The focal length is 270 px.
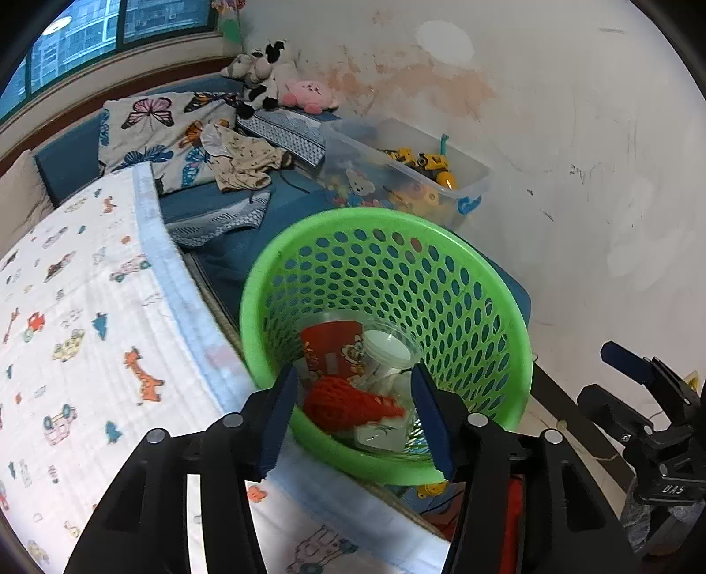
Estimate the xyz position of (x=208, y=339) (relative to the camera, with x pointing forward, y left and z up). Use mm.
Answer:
(178, 105, -28)

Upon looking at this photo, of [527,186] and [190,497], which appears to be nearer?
[190,497]

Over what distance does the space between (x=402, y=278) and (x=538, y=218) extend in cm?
58.3

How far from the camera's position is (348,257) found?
32.0 centimetres

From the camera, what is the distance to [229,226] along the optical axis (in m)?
0.658

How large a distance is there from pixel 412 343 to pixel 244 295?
27.8 centimetres

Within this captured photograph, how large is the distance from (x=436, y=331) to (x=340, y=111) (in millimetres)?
958

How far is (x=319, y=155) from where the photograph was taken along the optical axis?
0.770 m

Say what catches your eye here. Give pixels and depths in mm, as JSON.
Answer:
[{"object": "green basket", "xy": [486, 274], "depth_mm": 280}]

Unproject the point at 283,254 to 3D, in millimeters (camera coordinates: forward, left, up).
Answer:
(234, 61, 41)

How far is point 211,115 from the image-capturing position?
2.546 feet

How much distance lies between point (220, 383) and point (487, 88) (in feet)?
2.839

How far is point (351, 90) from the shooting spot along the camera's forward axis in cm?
79.5

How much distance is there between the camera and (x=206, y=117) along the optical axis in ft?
2.495

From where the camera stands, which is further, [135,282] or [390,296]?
[390,296]

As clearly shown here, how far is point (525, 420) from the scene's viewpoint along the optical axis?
2.873ft

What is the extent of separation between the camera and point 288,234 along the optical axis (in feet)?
0.785

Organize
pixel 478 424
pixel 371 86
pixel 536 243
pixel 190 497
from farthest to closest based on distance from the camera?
1. pixel 371 86
2. pixel 536 243
3. pixel 190 497
4. pixel 478 424
